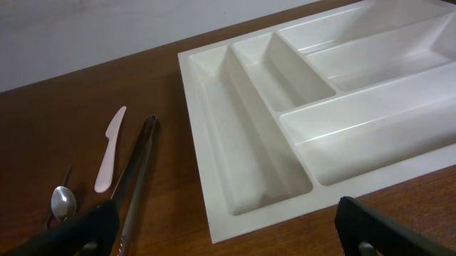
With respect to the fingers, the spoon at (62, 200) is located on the left.
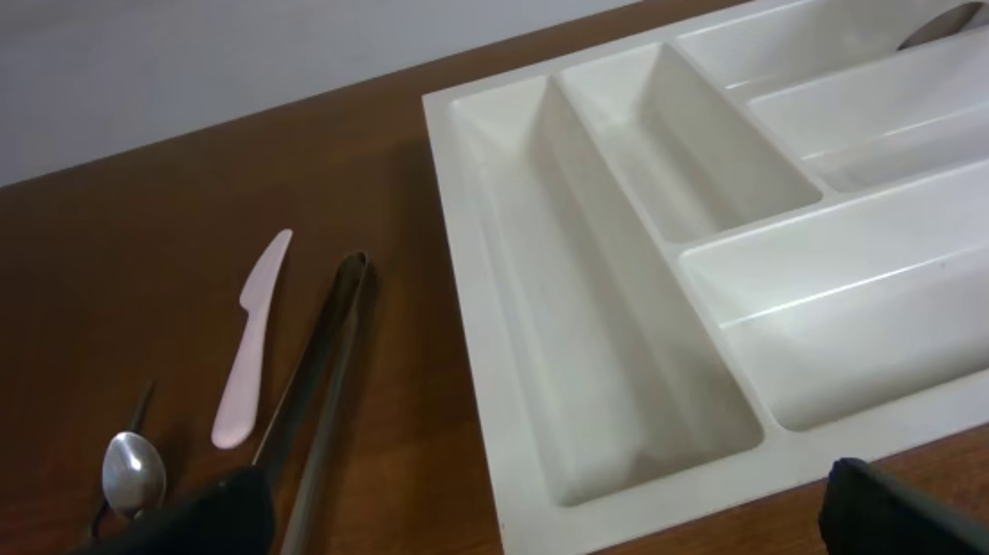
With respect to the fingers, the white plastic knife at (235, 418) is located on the left.
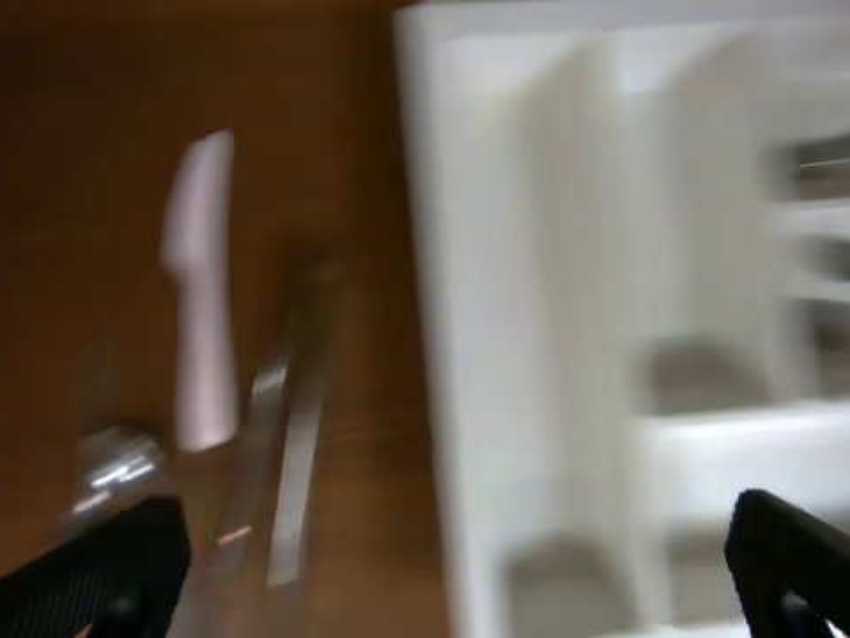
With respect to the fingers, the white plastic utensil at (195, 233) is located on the left.
